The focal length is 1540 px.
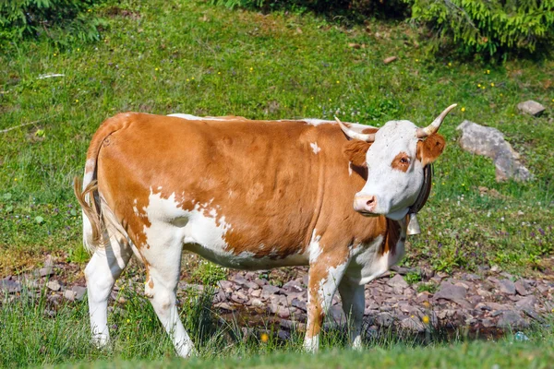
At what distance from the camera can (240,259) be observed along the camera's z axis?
40.3ft

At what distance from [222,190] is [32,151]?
10.1m

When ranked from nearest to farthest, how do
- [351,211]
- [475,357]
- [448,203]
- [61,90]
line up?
[475,357] < [351,211] < [448,203] < [61,90]

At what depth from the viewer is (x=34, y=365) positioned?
10.5 m

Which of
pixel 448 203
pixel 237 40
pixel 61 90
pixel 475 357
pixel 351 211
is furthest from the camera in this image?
pixel 237 40

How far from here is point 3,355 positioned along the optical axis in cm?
1072

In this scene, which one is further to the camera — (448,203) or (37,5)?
(37,5)

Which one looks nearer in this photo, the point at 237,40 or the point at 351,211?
the point at 351,211

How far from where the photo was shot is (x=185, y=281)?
16.5 m

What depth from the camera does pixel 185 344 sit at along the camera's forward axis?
11.8 m

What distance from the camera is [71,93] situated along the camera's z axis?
962 inches

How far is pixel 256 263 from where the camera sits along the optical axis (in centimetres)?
1246

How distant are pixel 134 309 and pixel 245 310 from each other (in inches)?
124

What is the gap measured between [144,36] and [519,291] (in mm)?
12571

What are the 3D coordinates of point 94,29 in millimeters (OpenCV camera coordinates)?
(-3233, -2742, 27234)

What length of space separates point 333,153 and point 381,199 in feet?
4.04

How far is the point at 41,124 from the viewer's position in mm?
23047

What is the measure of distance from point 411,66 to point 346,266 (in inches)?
668

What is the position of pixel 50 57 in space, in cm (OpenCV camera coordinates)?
(-383, -215, 2595)

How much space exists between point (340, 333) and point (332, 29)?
17.0 metres

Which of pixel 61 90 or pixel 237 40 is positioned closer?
pixel 61 90

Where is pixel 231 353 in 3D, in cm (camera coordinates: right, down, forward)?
(-34, 125, 1135)

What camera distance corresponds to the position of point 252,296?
53.9 ft
